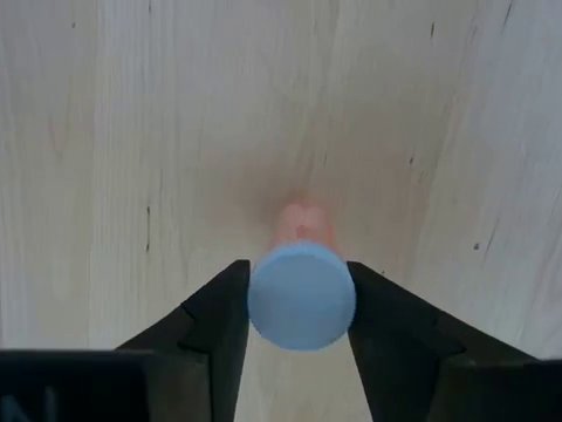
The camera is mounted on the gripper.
Tell me the distance from the viewpoint to pixel (105,161). Answer in millimetres. Roughly is fine.
160 mm

Which of the white cap located at (302,294) and pixel (557,130) is at the front, depth-wise?
the white cap located at (302,294)

Estimate depth: pixel (66,274). Answer in millimetres. Roughly is fine.
175 mm

